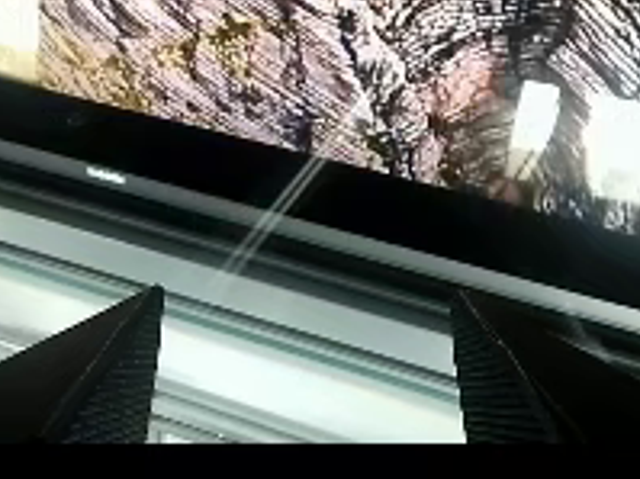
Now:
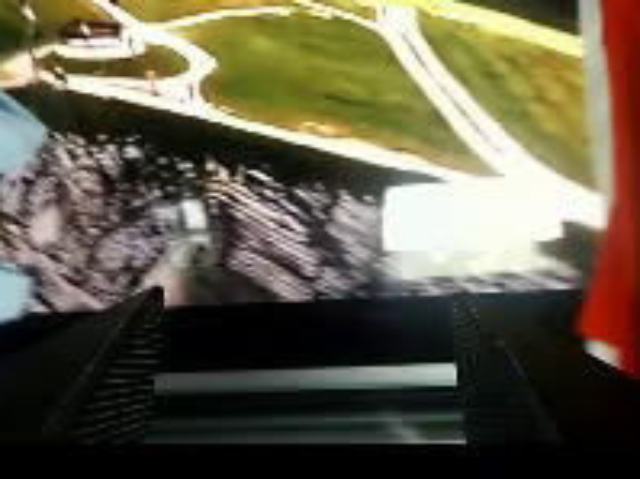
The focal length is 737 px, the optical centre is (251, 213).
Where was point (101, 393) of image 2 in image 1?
on the gripper
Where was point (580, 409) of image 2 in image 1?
on the gripper
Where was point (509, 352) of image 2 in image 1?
on the gripper
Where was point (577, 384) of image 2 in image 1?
on the gripper
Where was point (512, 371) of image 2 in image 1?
on the gripper
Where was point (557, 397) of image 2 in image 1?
on the gripper
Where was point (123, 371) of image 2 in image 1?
on the gripper
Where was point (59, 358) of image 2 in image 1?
on the gripper
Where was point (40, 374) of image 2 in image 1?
on the gripper
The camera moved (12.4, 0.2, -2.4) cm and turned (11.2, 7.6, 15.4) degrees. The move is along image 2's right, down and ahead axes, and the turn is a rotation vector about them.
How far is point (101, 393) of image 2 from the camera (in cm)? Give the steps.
Same point in image 1: it moves with the camera, so can't triangulate
Estimated depth: about 14.2 cm
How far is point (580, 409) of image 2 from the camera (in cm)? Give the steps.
Same point in image 1: it moves with the camera, so can't triangulate
Estimated depth: about 12.1 cm
